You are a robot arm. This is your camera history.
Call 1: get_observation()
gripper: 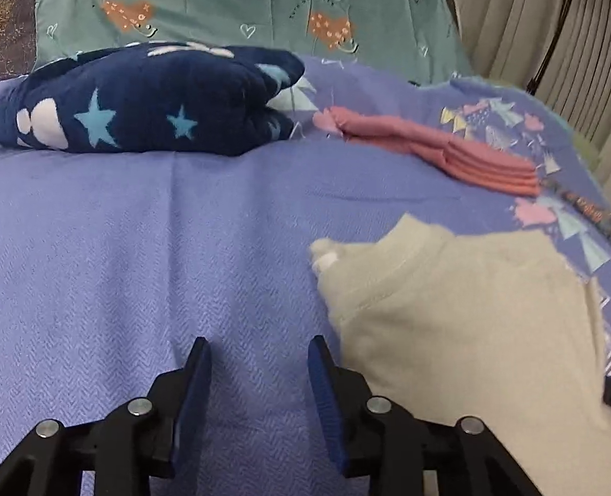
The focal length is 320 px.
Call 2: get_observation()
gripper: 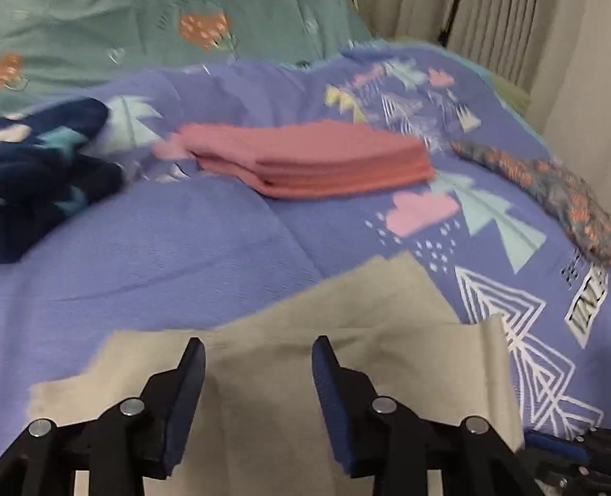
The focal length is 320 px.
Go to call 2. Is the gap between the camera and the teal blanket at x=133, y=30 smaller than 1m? Yes.
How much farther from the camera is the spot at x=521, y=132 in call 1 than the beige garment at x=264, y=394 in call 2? 0.468m.
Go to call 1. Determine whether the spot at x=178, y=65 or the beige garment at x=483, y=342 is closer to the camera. The beige garment at x=483, y=342.
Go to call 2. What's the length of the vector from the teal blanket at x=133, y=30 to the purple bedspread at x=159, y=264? 0.806m.
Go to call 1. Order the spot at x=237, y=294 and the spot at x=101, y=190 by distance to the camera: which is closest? The spot at x=237, y=294.
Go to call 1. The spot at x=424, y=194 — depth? 0.252m.
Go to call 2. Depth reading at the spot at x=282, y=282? 0.186m.
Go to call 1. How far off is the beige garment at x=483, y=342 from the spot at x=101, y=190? 0.243m.
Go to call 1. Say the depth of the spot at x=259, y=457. 0.095m.
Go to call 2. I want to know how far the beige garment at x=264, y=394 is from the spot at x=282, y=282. 0.071m.
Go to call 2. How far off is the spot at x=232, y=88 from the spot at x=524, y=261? 0.534m.
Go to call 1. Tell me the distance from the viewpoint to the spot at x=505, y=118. 0.618m.
